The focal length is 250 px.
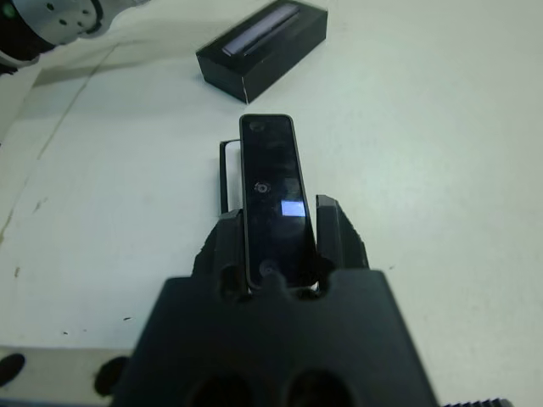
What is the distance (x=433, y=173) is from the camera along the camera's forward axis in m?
0.171

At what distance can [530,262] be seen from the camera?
0.464ft

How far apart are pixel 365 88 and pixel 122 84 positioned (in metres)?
0.221

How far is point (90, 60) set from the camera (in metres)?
0.256

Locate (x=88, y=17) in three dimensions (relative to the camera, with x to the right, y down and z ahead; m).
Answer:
(-0.148, -0.155, 0.188)

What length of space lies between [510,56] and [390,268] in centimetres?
23.7

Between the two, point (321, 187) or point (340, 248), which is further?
point (321, 187)

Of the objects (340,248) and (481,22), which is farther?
(481,22)

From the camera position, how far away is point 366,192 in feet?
0.552

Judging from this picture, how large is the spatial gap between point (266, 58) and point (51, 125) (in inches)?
7.74

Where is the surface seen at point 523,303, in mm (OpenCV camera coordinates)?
(131, 46, 133)

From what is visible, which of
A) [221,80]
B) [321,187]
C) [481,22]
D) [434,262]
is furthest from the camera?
[481,22]

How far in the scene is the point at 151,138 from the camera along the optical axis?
0.201 metres

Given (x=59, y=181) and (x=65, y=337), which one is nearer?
(x=65, y=337)

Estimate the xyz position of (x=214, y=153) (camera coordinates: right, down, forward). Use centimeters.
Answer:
(-5.0, -4.8, 19.0)

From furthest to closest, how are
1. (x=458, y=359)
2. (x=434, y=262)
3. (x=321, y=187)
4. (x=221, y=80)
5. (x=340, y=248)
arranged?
(x=221, y=80), (x=321, y=187), (x=434, y=262), (x=458, y=359), (x=340, y=248)

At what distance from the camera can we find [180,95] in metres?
0.222

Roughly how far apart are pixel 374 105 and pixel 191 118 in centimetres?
15.0

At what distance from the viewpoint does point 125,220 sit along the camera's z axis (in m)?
0.169

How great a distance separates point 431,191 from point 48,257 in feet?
0.834

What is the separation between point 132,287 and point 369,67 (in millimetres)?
253

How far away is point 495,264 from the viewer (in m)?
0.143

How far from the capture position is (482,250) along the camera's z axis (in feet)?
0.481
